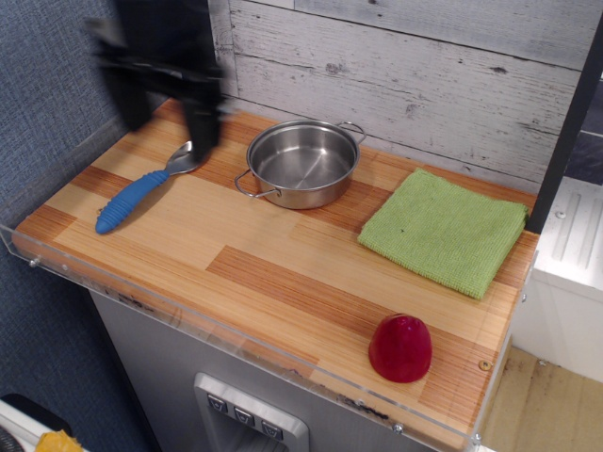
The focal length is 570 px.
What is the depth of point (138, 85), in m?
0.368
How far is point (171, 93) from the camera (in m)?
0.336
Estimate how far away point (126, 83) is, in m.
0.354
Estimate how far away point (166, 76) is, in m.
0.337
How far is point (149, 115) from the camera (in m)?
0.383
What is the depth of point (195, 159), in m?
0.350
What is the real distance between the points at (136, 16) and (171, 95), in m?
0.051
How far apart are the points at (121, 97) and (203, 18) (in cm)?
7.4
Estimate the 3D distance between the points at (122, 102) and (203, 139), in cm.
6.6
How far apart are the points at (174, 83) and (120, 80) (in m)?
0.041
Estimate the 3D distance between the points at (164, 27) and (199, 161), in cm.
8.0
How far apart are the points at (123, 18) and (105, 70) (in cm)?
4.6
